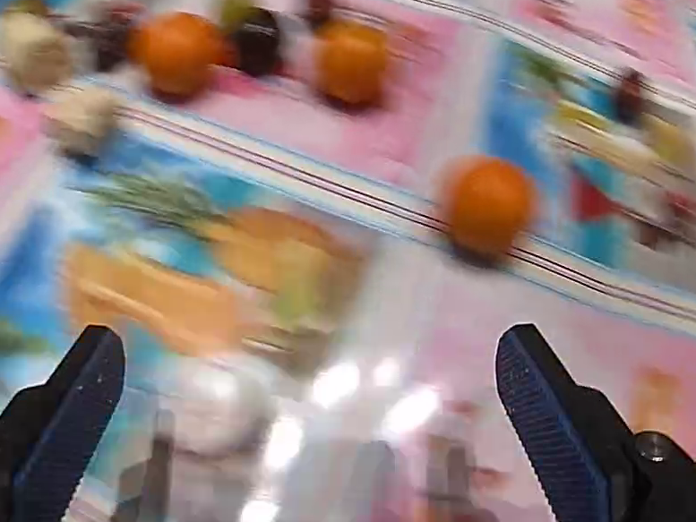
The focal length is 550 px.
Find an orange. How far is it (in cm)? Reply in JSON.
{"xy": [490, 198], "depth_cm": 17.9}
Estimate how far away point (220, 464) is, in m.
0.148
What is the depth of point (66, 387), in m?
0.086
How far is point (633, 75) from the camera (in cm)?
24.8
